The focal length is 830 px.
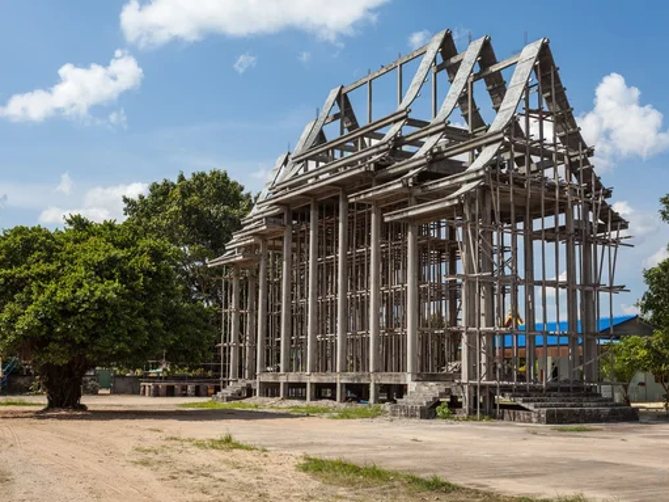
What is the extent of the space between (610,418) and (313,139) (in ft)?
79.7

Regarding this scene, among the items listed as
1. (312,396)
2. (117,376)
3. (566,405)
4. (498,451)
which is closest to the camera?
(498,451)

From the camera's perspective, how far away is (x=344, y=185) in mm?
41531

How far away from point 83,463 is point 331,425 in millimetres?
13240

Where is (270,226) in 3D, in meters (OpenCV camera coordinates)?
(-3.53, -1.37, 45.87)

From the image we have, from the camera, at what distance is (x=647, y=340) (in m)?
34.3

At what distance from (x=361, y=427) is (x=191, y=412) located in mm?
11946

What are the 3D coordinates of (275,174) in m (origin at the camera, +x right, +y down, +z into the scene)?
(-3.76, -4.85, 53.25)

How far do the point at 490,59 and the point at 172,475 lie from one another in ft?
99.2

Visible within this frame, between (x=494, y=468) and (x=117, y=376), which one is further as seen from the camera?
(x=117, y=376)

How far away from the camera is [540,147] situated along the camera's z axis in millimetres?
35438

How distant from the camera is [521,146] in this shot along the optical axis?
36.2 meters

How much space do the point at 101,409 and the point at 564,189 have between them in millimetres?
23368

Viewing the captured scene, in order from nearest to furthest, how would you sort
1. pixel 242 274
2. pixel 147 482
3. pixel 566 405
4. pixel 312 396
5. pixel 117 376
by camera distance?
pixel 147 482 → pixel 566 405 → pixel 312 396 → pixel 242 274 → pixel 117 376

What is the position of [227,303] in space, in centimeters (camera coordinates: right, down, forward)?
(-855, 417, 6638)

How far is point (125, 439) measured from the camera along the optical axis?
71.7ft

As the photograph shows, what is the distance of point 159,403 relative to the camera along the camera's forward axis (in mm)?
49686

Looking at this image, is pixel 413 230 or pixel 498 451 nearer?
pixel 498 451

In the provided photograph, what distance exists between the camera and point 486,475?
1479 centimetres

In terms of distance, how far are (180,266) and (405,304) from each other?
32.9m

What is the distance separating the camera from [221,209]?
7203 centimetres

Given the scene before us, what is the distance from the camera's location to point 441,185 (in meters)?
34.2
